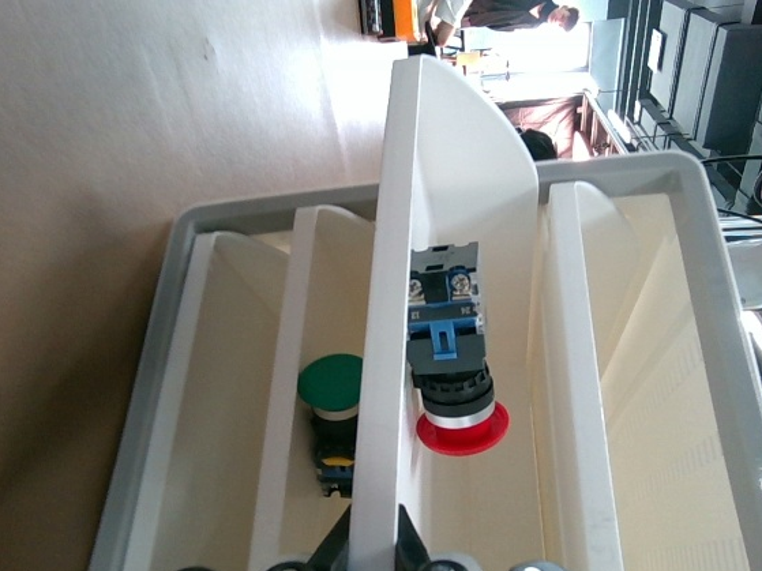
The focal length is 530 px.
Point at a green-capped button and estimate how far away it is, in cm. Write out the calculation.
Position in the image: (329, 382)
Opposite edges: (327, 411), (331, 355)
Span in pixels = sqrt((331 - 327)^2 + (411 - 355)^2) = 56 px
Physical span: about 2.8 cm
Depth = focal length * physical span / span in pixels = 530 * 2.8 / 56 = 26.5 cm
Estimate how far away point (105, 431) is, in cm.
24.8
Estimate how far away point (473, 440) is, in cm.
21.8
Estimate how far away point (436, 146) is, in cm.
23.5
